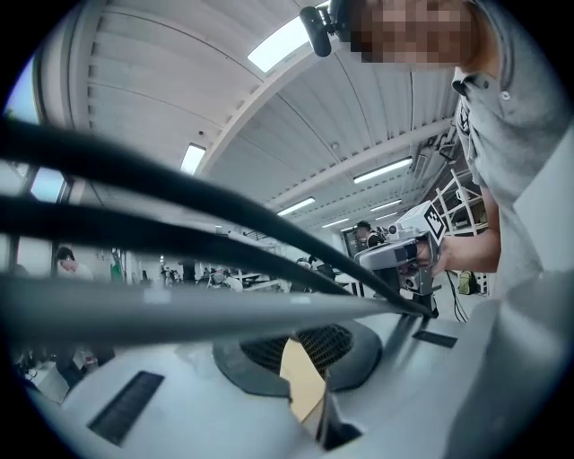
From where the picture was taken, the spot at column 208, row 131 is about 133 centimetres away.
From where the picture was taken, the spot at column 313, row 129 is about 164 centimetres away.
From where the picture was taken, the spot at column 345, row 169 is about 241 centimetres away.
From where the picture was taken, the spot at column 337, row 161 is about 244 centimetres away.
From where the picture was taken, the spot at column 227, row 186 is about 258 centimetres away.
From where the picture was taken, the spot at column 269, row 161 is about 217 centimetres away.
